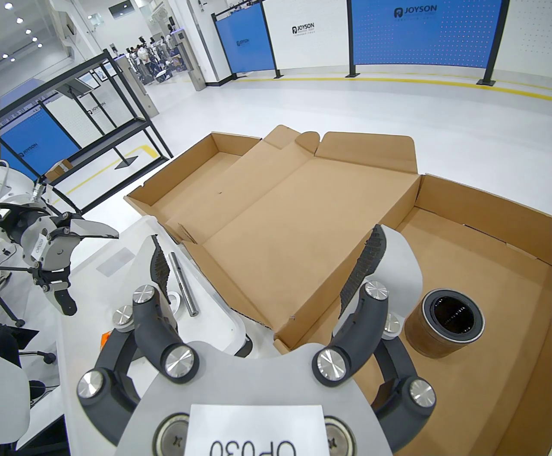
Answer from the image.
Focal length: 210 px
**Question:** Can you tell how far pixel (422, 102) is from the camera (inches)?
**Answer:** 67.8 inches

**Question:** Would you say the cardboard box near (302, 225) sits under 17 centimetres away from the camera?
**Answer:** No

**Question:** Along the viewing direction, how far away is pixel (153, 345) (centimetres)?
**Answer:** 6.5 centimetres

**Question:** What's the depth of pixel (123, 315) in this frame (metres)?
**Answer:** 0.079 metres

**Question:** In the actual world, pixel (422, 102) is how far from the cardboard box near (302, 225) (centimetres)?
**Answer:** 223.8 centimetres

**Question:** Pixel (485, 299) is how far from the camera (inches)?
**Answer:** 9.1 inches

